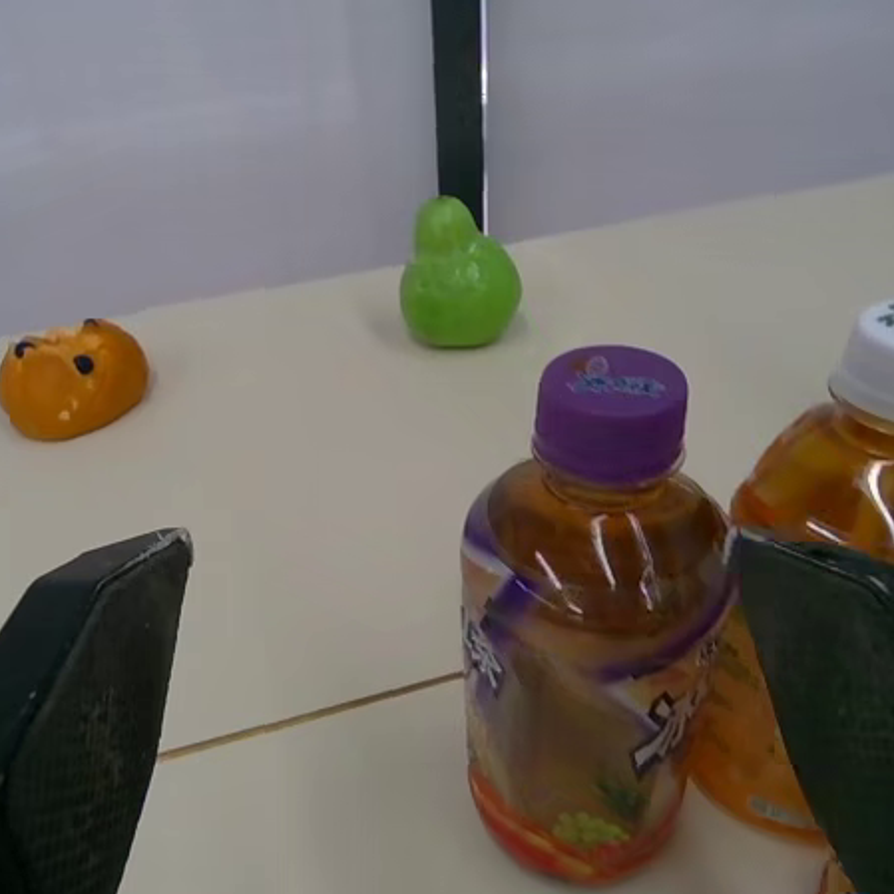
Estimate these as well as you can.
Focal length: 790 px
Tell me the width of the purple-cap bottle near (612, 399) in the real world. Measure in cm. Answer in a sentence. -> I'd put it at 2.8 centimetres.
Quick check: the green pear near (460, 283) wider than 20 centimetres? (Y/N) -> N
Looking at the picture, what's the actual width of the purple-capped bottle near (598, 588), in cm? Tell me briefly. -> Just about 5.8 centimetres.
